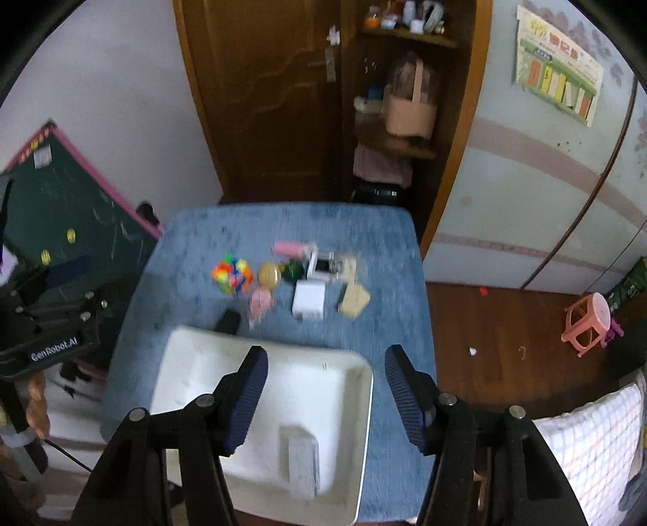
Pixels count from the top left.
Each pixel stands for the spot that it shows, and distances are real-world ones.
Measure how far the spot at column 313, row 182 and the spot at column 398, row 242 are from each other.
About 1.14 m

Quick sanity check: the spot at column 313, row 182 more than 2.8 m out from the camera?
No

Tell me if the spot at column 220, row 196 is beyond 0.7 m from the camera.
Yes

Which has the larger distance to the camera, the spot at column 398, row 242 or the spot at column 342, row 181?
The spot at column 342, row 181

What's the camera's distance to the spot at column 514, row 261?
About 1.00 m

